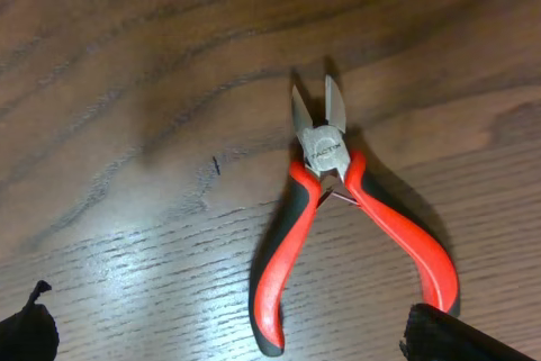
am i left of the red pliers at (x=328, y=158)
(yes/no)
Yes.

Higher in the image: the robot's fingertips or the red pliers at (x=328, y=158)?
The red pliers at (x=328, y=158).

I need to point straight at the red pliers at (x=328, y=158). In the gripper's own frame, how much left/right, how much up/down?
Right by 3.3 cm, up by 3.5 cm.

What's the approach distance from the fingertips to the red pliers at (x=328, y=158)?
4.2 cm.

